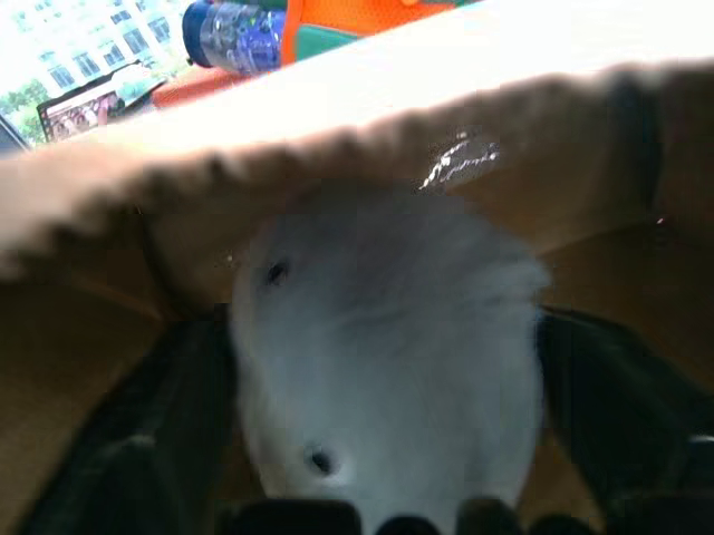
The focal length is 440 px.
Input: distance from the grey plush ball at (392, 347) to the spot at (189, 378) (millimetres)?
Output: 35 millimetres.
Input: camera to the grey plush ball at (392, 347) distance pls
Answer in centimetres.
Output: 8.1 centimetres.
